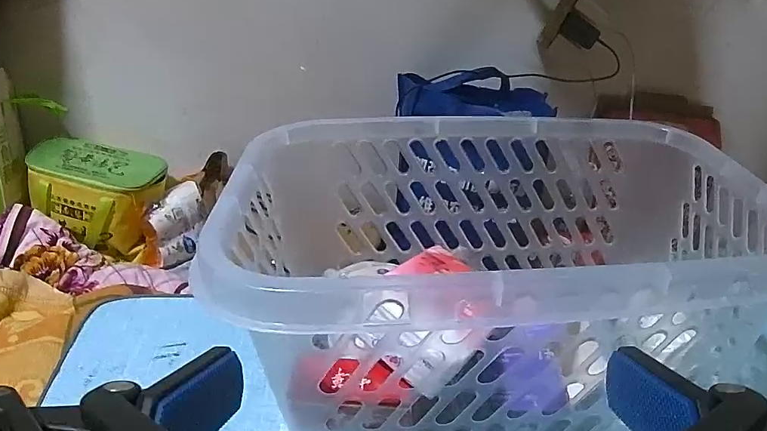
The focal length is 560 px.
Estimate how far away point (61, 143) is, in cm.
93.4
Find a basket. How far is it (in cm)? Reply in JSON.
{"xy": [597, 235], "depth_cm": 38.2}
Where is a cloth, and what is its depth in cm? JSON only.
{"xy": [27, 241], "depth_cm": 75.6}
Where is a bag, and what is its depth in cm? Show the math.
Location: (451, 95)
Opposite edges: (398, 91), (539, 91)
Size in pixels = 539 - 398 = 141 px
Real size ≈ 25.0 cm
Distance from the camera = focal length * real size / size in pixels = 560 * 25.0 / 141 = 99.3 cm
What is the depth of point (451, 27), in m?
0.934
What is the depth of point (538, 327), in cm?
20.4
